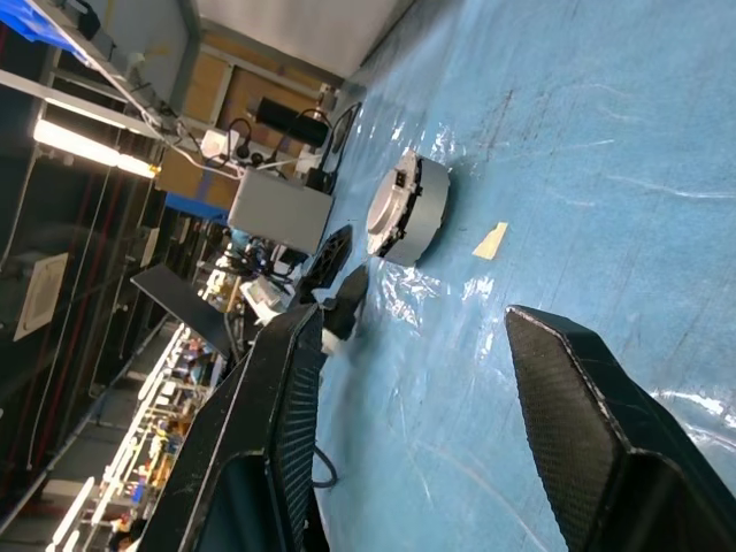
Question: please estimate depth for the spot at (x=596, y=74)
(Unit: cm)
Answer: roughly 23.0 cm

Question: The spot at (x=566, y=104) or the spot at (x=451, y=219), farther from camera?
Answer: the spot at (x=451, y=219)

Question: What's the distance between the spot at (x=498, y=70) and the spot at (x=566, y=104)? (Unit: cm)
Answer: roughly 11.7 cm

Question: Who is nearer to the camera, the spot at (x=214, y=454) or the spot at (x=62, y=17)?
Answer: the spot at (x=214, y=454)

